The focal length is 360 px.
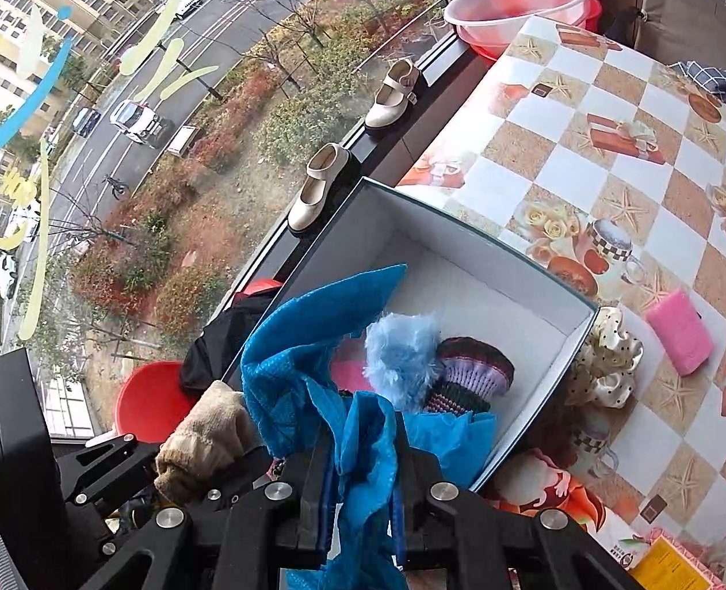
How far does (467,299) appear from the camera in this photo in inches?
12.55

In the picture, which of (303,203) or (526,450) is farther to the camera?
(303,203)

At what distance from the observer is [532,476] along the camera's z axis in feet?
0.663

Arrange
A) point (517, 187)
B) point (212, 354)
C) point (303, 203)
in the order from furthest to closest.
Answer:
1. point (303, 203)
2. point (212, 354)
3. point (517, 187)

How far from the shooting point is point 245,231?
4.756 ft

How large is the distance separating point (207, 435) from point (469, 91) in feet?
3.952

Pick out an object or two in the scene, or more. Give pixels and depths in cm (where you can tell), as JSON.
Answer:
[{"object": "crumpled blue non-woven cloth", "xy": [365, 446], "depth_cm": 10.1}, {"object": "cream dotted scrunchie", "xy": [610, 367], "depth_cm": 22.5}, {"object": "pink sponge", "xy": [679, 332]}, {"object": "checked tablecloth", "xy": [664, 209]}]

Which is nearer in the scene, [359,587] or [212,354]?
[359,587]

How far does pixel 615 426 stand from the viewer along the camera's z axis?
23.6cm

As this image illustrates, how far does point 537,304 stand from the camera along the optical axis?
0.269 m

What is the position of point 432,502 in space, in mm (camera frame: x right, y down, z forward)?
(16, 47, 70)

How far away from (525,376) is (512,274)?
0.305 feet

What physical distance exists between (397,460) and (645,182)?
38.8cm

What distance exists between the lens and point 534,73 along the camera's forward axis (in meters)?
0.359

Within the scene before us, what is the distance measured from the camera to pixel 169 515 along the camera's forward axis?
0.060 metres

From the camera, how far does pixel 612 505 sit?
0.700ft

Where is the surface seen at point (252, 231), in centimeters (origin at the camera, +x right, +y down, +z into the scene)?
(-47.1, -27.7, 145.5)

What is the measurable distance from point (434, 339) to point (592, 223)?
0.672 feet
